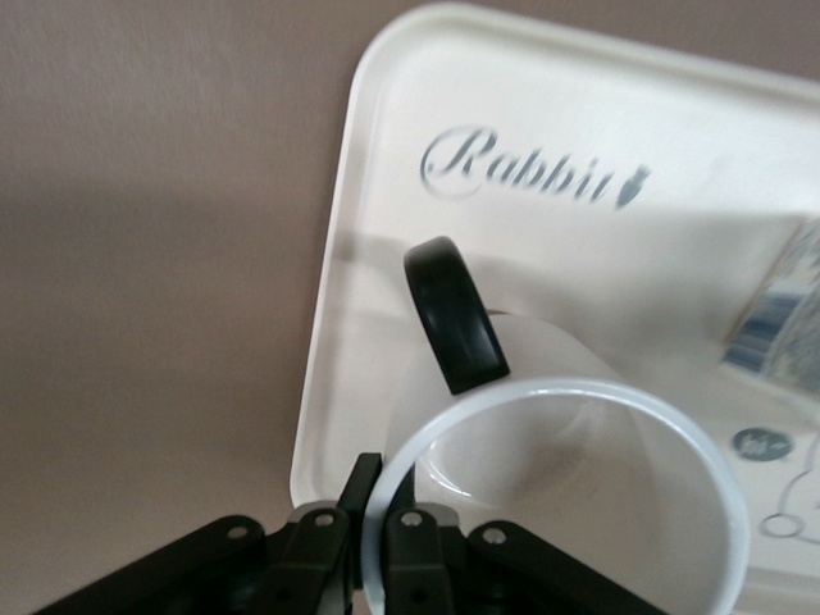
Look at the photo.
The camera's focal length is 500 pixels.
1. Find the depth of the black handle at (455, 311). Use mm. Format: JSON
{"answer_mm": 121}
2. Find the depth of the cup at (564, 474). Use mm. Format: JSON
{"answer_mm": 200}
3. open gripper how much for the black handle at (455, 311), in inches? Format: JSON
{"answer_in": 0.6}
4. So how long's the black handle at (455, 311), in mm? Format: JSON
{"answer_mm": 39}
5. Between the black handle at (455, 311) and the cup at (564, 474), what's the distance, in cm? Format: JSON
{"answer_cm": 11.4}
